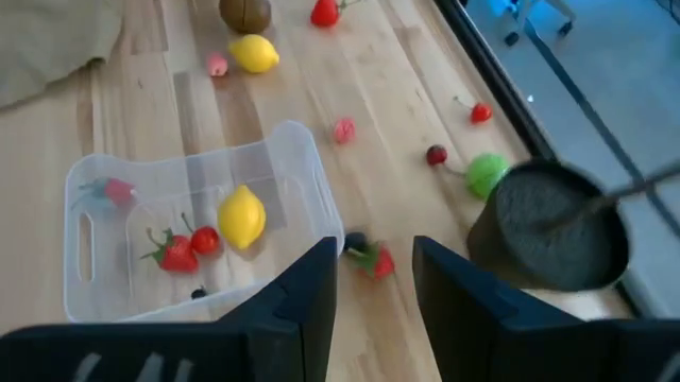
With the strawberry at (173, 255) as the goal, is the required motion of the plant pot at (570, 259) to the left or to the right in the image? left
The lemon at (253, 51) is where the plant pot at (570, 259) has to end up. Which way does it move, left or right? left
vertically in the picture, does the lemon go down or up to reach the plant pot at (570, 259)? down
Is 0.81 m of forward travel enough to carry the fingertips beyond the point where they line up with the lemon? yes
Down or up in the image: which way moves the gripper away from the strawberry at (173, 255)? up
